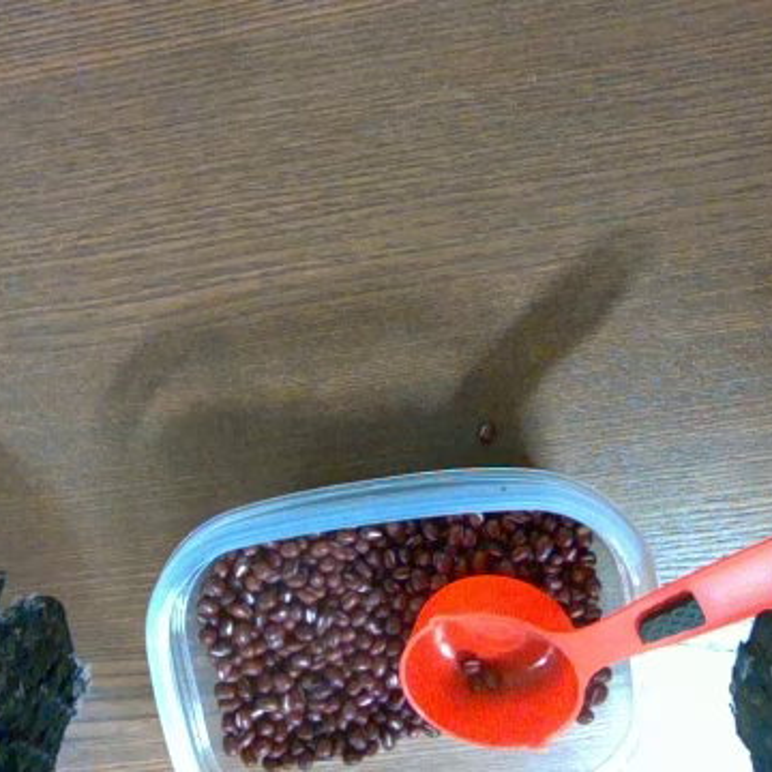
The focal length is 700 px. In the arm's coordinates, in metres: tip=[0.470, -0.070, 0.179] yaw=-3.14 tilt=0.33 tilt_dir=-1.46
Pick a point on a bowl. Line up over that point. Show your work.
Bowl: pixel (459, 485)
Going straight down, the gripper lands at: (433, 424)
Gap right in the picture ≈ 0.010 m
Gap up in the picture ≈ -0.008 m
Picture right, in the arm's axes = (cos(yaw), sin(yaw)) = (cos(-3.14), sin(-3.14)) = (-1.000, -0.002)
Picture up, in the arm's axes = (-sin(yaw), cos(yaw)) = (0.002, -1.000)
Move = gap right · picture right + gap up · picture up = 0.010 · (-1.000, -0.002) + (-0.008) · (0.002, -1.000) = (-0.010, 0.008) m
New position = tip + move = (0.470, -0.070) + (-0.010, 0.008) = (0.460, -0.062) m
Distance to move = √((-0.010)² + 0.008²) = 0.013 m
Lined up before moving (within 0.02 m)? 0.013 < 0.02, so yes
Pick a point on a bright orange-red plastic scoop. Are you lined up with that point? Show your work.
Bright orange-red plastic scoop: pixel (490, 618)
Going straight down, the gripper lands at: (433, 424)
Gap right in the picture ≈ 0.020 m
Gap up in the picture ≈ -0.051 m
Picture right, in the arm's axes = (cos(yaw), sin(yaw)) = (cos(-3.14), sin(-3.14)) = (-1.000, -0.002)
Picture up, in the arm's axes = (-sin(yaw), cos(yaw)) = (0.002, -1.000)
Move = gap right · picture right + gap up · picture up = 0.020 · (-1.000, -0.002) + (-0.051) · (0.002, -1.000) = (-0.020, 0.051) m
New position = tip + move = (0.470, -0.070) + (-0.020, 0.051) = (0.450, -0.019) m
Distance to move = √((-0.020)² + 0.051²) = 0.055 m
Lined up (within 0.02 m)? 0.055 ≥ 0.02, so no
